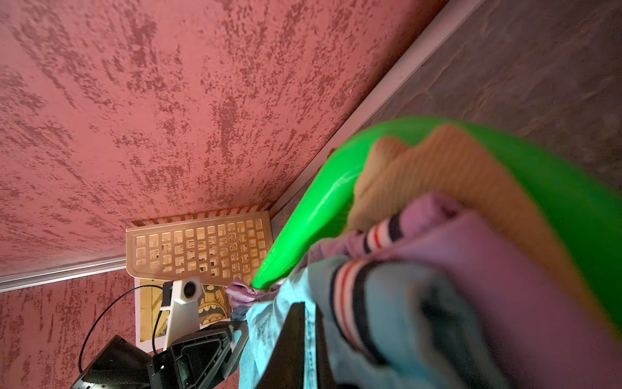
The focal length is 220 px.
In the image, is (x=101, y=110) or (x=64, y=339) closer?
(x=101, y=110)

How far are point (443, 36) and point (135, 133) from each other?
0.866 ft

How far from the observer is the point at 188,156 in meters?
0.26

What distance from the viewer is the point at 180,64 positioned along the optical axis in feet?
0.51

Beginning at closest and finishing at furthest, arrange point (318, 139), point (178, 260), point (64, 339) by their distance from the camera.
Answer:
1. point (318, 139)
2. point (178, 260)
3. point (64, 339)

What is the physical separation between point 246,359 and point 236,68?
0.33 meters

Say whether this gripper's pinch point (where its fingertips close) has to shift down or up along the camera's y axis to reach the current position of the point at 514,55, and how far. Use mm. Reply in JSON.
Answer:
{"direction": "up", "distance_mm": 119}

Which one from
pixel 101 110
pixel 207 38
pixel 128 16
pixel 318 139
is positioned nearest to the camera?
pixel 128 16

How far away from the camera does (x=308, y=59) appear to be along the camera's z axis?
177 mm

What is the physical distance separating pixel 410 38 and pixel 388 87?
0.04 metres

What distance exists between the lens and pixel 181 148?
0.24 m

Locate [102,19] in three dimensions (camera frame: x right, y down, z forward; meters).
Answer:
(-0.113, -0.089, 0.120)

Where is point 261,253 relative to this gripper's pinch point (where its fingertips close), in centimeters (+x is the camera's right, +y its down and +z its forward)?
(-11.0, 8.4, 42.5)

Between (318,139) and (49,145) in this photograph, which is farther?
(318,139)

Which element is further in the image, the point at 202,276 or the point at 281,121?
the point at 202,276

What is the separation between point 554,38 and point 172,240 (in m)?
0.55

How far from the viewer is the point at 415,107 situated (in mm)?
172

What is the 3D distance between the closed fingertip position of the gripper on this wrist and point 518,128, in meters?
0.14

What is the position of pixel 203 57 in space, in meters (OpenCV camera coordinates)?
(-0.073, -0.089, 0.154)

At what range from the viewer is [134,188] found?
305 mm

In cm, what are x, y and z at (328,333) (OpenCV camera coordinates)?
(0.7, 4.5, 7.4)

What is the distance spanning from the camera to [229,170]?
1.067 ft

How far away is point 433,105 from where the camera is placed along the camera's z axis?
0.16 meters

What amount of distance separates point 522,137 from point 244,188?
380mm

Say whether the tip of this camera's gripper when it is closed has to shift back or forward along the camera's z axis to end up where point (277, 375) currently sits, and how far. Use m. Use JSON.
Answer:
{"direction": "back", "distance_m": 0.039}

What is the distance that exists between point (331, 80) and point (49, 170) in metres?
0.30

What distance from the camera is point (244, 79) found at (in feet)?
0.59
